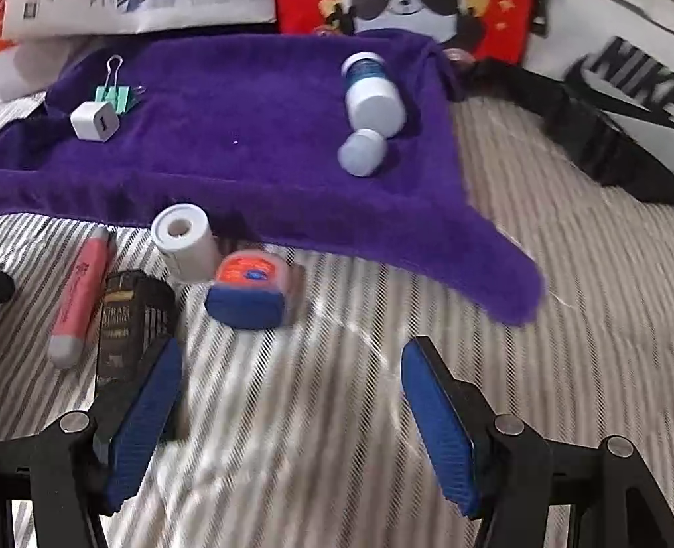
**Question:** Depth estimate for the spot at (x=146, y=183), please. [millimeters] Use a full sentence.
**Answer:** From where the picture was taken, the spot at (x=146, y=183) is about 190mm away.

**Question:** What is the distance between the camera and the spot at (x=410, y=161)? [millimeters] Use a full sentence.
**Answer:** The camera is separated from the spot at (x=410, y=161) by 251mm.

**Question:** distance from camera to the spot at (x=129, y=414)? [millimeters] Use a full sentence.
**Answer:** Looking through the camera, the spot at (x=129, y=414) is about 74mm away.

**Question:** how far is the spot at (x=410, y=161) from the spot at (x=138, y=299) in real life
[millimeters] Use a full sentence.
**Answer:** The segment joining the spot at (x=138, y=299) and the spot at (x=410, y=161) has a length of 179mm.

